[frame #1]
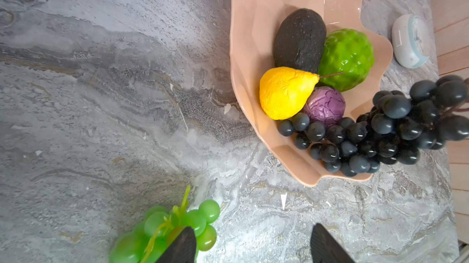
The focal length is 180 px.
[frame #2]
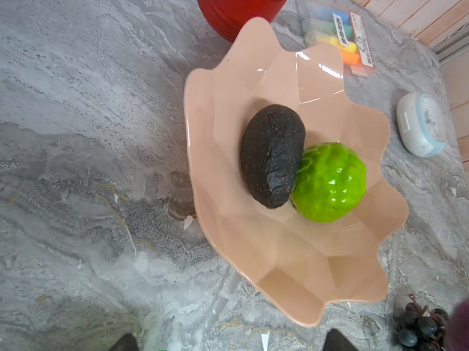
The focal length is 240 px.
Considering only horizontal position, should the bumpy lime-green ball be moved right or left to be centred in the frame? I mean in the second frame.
left
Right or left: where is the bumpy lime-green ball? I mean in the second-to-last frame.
right
